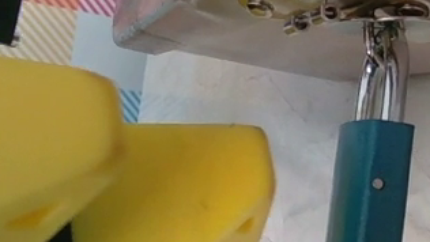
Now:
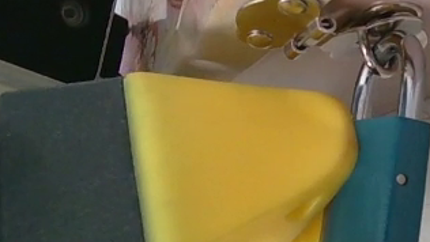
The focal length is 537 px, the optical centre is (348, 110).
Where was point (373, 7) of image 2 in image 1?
moved
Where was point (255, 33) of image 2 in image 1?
moved
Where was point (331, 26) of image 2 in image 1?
moved
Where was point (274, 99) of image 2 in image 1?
moved
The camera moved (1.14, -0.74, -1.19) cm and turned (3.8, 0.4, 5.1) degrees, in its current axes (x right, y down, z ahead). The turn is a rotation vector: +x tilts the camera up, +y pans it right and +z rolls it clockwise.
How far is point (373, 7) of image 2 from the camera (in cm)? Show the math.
In image 1: it moved, so can't triangulate
Depth by eye ≈ 9.2 cm
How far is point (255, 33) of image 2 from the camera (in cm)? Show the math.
In image 1: it moved, so can't triangulate
Depth by eye ≈ 9.5 cm
